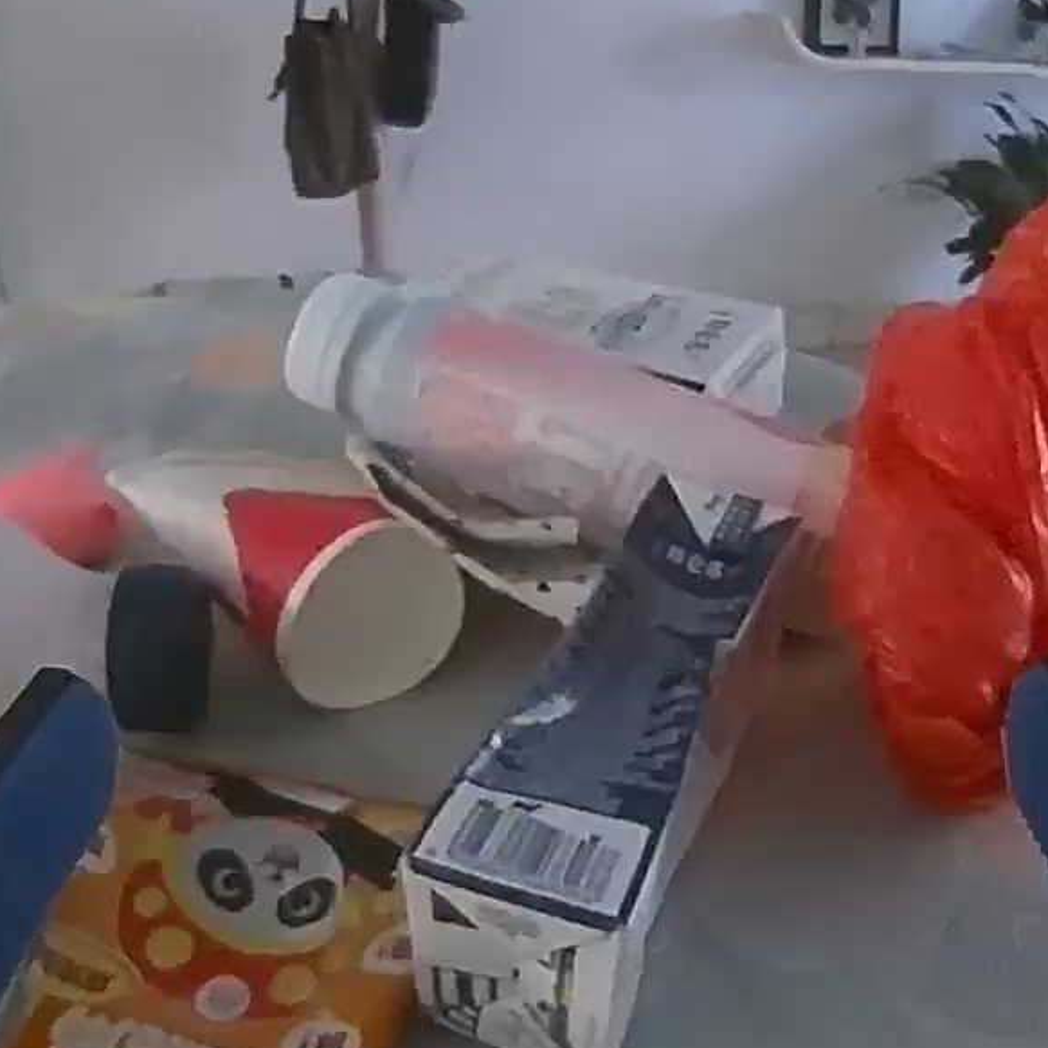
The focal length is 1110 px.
**Moving the crumpled red plastic bag located at [991, 508] away from the photo's centre by pulling: which side is the puller on, left or right?**
right

**If we want the pink-labelled bottle located at [532, 409] and the red-and-white paper cup less likely to touch, which way should the red-and-white paper cup be nudged sideways in the picture, left or right?**
left

**Cropping steadily from the right border, which object starts losing pixels first: the pink-labelled bottle located at [532, 409] or the red-and-white paper cup?**
the pink-labelled bottle

**With col = 1 - int(2 * x / width), which index would the orange snack packet located at [207, 994] get, column 1 or column 0?**
column 1

**Ignoring the half of the frame that the orange snack packet located at [207, 994] is in, which half remains to look at, left or right?**
right

